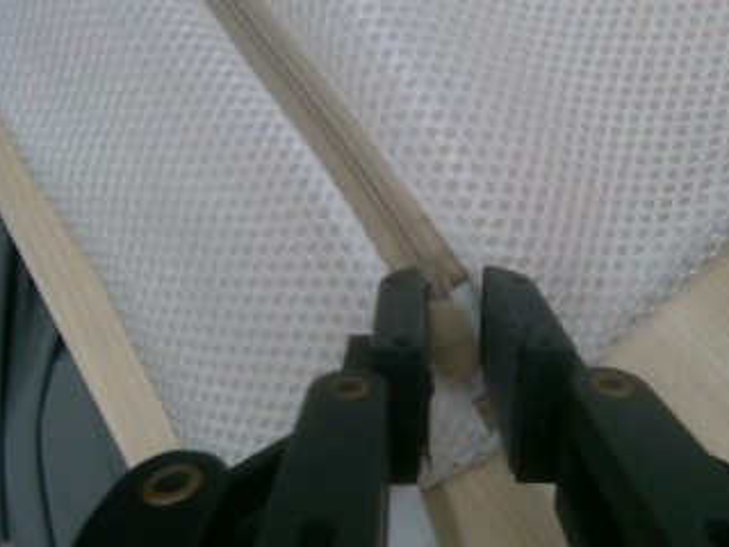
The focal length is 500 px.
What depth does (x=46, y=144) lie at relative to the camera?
0.179 meters

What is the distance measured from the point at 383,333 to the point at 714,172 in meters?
0.114

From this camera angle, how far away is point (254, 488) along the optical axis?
0.062 meters

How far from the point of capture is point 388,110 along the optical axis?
13.3cm

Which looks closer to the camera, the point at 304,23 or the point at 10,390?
the point at 304,23

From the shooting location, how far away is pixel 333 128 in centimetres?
13.6

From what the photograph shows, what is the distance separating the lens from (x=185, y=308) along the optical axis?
132 millimetres

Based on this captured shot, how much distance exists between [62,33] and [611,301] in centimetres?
20.1

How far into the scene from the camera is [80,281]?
0.570 feet

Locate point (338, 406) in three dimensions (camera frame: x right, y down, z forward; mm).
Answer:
(-3, 17, 65)

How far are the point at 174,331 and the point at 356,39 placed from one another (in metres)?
0.096

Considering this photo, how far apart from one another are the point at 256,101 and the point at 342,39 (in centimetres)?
3.1

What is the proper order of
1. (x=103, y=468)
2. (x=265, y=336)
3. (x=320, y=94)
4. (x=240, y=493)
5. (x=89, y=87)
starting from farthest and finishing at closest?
(x=103, y=468), (x=89, y=87), (x=320, y=94), (x=265, y=336), (x=240, y=493)

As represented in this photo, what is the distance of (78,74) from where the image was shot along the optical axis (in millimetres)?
178

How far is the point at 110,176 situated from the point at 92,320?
0.047 m

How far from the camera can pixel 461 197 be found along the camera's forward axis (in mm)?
118

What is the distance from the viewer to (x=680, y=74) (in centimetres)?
14.1

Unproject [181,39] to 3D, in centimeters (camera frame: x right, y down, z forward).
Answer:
(-6.0, -7.7, 16.7)

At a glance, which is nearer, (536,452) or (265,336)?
(536,452)

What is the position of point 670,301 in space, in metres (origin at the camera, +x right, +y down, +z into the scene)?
(0.080, 0.007, 0.122)

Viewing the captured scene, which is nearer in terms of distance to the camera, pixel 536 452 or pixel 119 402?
pixel 536 452

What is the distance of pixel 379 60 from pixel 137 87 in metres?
0.083

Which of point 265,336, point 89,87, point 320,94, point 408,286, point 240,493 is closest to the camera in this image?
point 240,493
